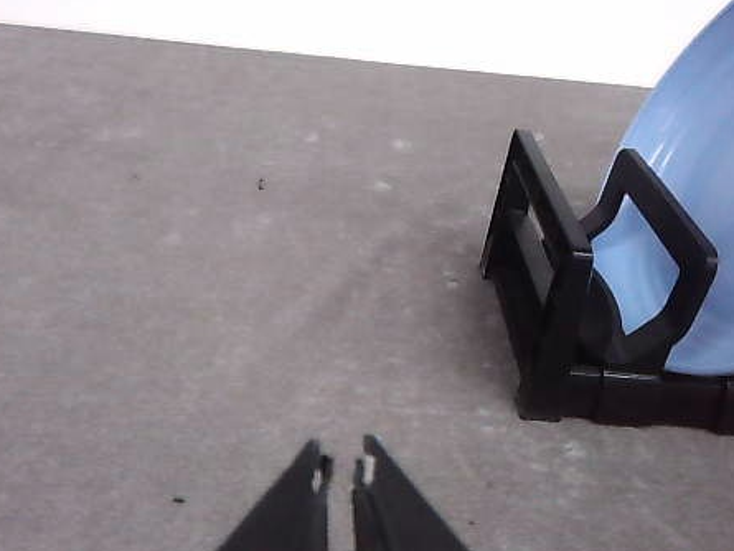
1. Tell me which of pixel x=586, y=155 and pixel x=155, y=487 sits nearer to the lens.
pixel x=155, y=487
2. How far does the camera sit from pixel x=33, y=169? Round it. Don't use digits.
forty-five centimetres
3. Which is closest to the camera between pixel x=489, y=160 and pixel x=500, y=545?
pixel x=500, y=545
